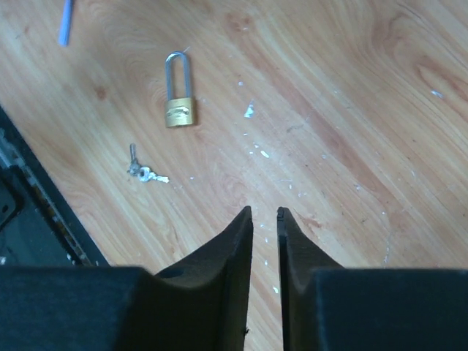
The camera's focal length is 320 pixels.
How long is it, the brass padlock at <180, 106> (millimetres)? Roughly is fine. 75 mm.
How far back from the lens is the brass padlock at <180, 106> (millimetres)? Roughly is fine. 300 mm.
